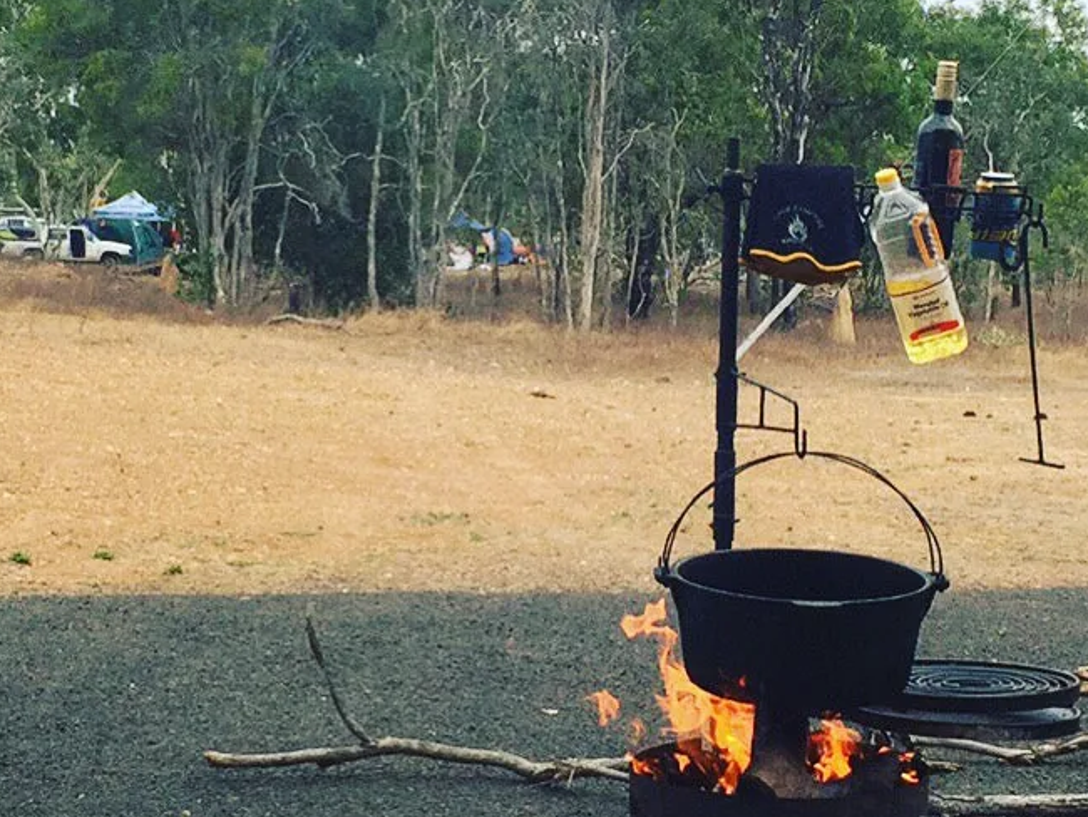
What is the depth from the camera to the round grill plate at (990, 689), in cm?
393.5
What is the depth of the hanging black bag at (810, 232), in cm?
478.5
